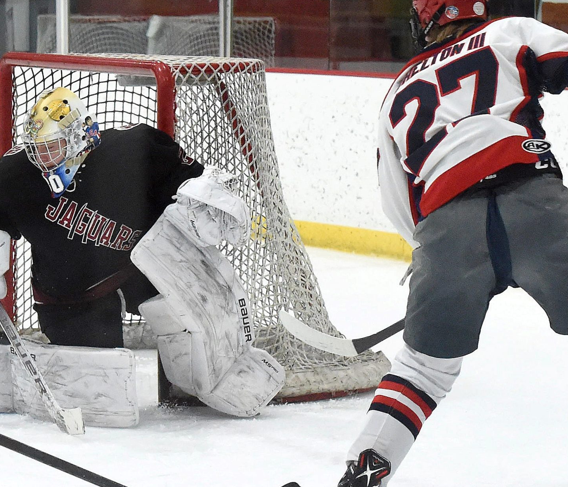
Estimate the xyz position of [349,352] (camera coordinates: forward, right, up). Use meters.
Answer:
(6.51, 0.15, -0.25)

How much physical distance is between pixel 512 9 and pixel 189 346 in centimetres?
515

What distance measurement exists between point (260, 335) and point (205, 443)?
1.13 m

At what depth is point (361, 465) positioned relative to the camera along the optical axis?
454 cm

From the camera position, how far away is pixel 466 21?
4.83m

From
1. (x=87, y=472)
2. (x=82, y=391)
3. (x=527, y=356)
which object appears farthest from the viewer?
(x=527, y=356)

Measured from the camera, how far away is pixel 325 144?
465 inches

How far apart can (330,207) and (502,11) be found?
1.14 metres

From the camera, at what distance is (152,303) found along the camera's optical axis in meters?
6.46

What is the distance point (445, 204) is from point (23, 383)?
2.07 m

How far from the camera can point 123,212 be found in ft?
21.1

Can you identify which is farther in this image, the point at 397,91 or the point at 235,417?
the point at 235,417

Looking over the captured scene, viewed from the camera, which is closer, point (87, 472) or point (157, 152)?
point (87, 472)

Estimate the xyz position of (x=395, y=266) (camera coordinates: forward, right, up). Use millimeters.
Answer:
(10971, 435, -92)

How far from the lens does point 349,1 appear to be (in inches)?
493

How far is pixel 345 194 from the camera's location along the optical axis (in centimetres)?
1170

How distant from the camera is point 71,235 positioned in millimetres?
6417

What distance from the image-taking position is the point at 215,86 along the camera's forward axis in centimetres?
708

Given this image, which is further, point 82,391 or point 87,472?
point 82,391

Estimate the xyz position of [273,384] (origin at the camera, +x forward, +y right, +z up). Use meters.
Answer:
(6.49, -0.02, -0.33)

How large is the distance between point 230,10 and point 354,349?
6.73 meters

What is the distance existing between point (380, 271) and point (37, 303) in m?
4.16

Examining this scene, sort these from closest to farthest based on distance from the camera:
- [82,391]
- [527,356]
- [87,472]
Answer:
[87,472], [82,391], [527,356]
